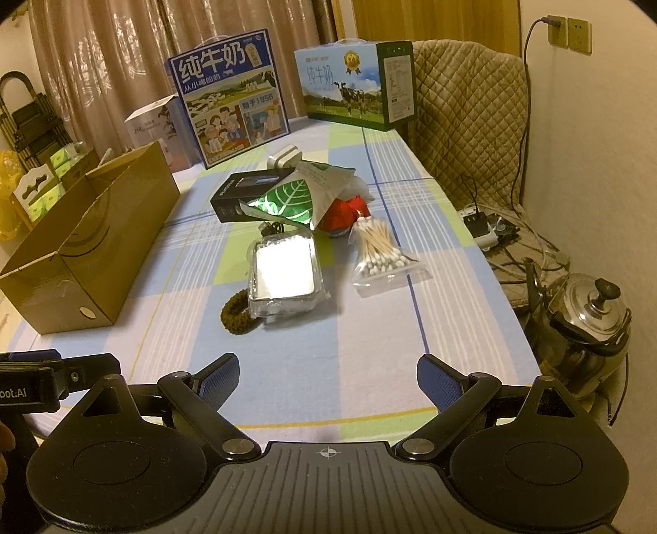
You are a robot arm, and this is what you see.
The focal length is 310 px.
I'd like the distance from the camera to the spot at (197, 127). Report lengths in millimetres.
That's 556 mm.

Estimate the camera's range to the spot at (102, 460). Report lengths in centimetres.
4.2 cm or so.

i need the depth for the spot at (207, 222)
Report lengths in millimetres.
463 mm, roughly.

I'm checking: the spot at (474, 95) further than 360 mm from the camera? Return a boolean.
True

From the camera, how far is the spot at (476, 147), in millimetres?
Approximately 769 mm.

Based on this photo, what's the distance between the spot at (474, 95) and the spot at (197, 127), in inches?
Roughly 28.5 in in a straight line.

